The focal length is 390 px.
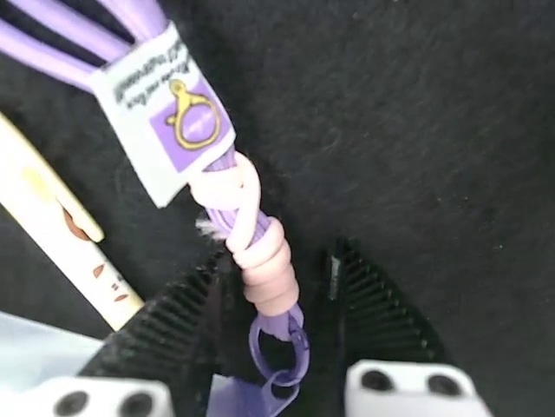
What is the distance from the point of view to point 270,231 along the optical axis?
104 mm

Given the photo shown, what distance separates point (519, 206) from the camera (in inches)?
4.69

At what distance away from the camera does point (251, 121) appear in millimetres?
107

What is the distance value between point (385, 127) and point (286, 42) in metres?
0.035

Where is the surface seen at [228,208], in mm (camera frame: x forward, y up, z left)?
(103, 0, 15)

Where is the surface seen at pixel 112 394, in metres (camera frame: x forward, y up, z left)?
(0.073, -0.035, 0.032)

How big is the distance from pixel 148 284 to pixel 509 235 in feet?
0.382

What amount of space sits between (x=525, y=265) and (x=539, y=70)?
6.2 cm

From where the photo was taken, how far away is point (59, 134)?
0.104 metres

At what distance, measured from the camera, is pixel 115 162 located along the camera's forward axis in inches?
4.30

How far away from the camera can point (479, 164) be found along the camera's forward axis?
0.369 feet

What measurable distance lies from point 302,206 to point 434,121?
0.044 m

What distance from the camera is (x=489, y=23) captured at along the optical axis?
9.6cm

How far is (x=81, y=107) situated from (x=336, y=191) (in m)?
0.073

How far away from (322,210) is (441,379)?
5.5cm

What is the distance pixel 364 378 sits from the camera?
0.083 m

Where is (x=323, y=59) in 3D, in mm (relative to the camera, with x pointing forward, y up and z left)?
(99, 38, -10)

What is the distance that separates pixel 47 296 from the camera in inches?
4.99
